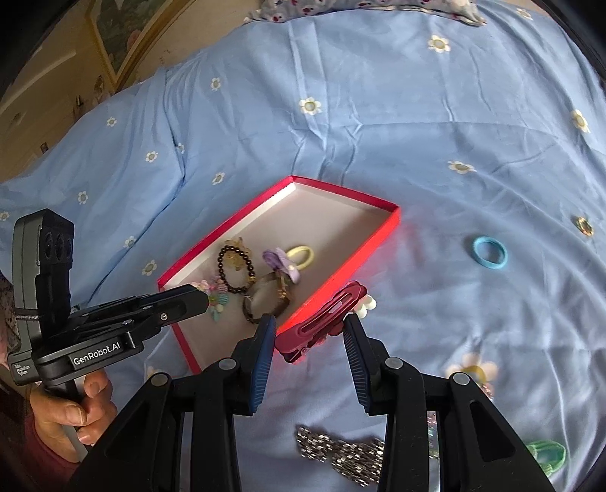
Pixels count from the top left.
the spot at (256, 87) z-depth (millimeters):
448
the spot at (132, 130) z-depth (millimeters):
599
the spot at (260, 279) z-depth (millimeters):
268
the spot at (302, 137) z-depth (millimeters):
465
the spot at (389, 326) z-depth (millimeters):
189
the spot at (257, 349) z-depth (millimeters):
88
